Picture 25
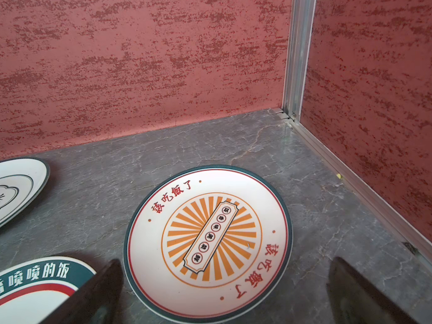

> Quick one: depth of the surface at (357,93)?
Approximately 0.323 m.
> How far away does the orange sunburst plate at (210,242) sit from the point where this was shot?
Approximately 0.232 m.
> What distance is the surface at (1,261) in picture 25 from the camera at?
Approximately 0.250 m.
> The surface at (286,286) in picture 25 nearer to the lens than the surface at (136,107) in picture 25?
Yes.
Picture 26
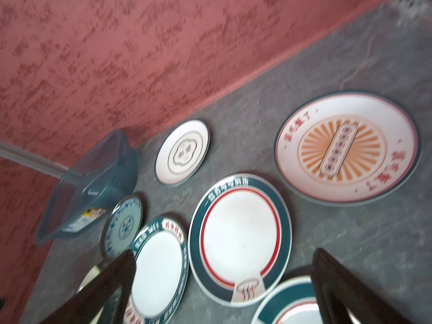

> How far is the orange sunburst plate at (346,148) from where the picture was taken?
Approximately 0.263 m.
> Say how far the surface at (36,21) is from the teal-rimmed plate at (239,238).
Approximately 0.571 m.
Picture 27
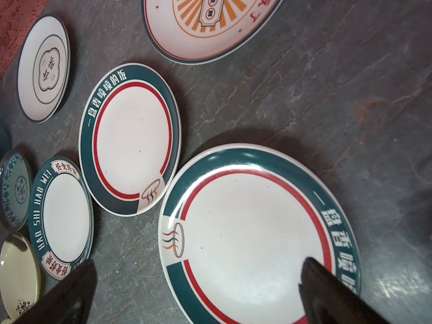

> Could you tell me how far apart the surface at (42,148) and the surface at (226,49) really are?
Approximately 0.386 m.
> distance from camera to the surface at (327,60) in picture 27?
Approximately 0.185 m.
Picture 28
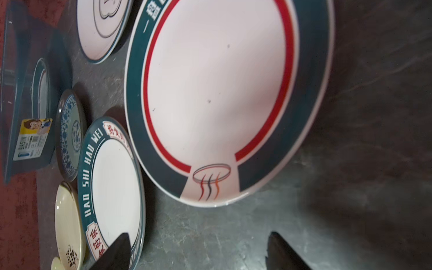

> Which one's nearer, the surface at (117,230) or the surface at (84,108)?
The surface at (117,230).
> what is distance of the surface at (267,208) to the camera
Approximately 0.128 m.
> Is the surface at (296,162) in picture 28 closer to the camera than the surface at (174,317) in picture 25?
Yes.
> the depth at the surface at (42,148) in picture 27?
Approximately 0.366 m.
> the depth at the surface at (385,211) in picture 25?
Approximately 0.277 m.
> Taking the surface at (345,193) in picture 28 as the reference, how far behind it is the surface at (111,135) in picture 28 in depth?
Approximately 0.135 m.
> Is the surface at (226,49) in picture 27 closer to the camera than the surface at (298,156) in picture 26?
Yes.
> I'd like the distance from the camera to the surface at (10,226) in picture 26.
Approximately 0.640 m.
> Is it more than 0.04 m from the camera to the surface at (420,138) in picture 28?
Yes.
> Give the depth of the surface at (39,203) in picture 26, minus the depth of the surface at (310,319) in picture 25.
0.541 m.
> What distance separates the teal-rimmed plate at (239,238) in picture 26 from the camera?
Approximately 0.297 m.
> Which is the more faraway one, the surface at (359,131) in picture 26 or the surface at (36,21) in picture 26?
The surface at (36,21) in picture 26.
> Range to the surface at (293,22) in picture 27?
Approximately 0.195 m.
